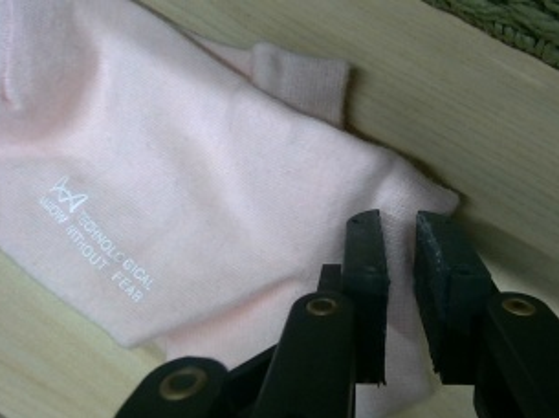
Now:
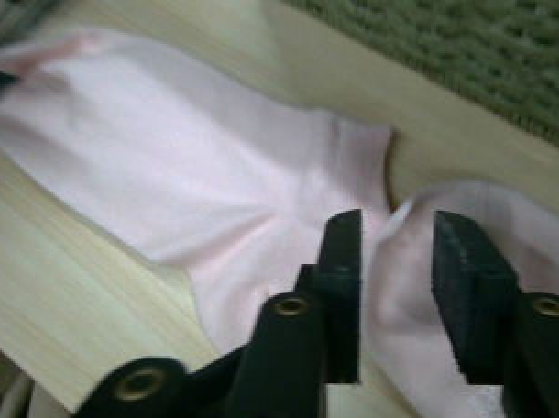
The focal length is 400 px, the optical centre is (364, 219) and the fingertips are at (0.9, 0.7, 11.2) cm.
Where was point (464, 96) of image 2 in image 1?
[434, 2]
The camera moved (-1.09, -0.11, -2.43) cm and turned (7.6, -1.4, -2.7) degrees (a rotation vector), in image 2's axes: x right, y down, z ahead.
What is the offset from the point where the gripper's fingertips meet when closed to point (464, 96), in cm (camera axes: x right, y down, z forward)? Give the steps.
In image 1: (434, 2)
Lens distortion: small
With the camera's turn undone = (434, 2) rotated by (-7.6, 1.4, 2.7) degrees = (448, 69)
Disparity in y = 69 − 96 = -27 px
Pixels from centre = 69 − 219 = -150 px
Depth = (focal length × move down − pixels from centre × move ahead) / disparity = (400 × (-0.11) − (-150) × (-2.43)) / (-27) = (-44 − 364.5) / (-27) = -408.5 / (-27) = 15.1 cm
Right of the camera = (x − centre x) × depth / focal length = (464 − 364) × 15.1 / 400 = 3.8 cm
Down from the camera = (y − centre y) × depth / focal length = (96 − 219) × 15.1 / 400 = -4.6 cm
Offset = (right, down, depth) − fingertips = (3.8, -4.6, 15.1) − (0.9, 0.7, 11.2) = (2.9, -5.3, 3.9) cm
If I closed now, would that point be between the fingertips? no
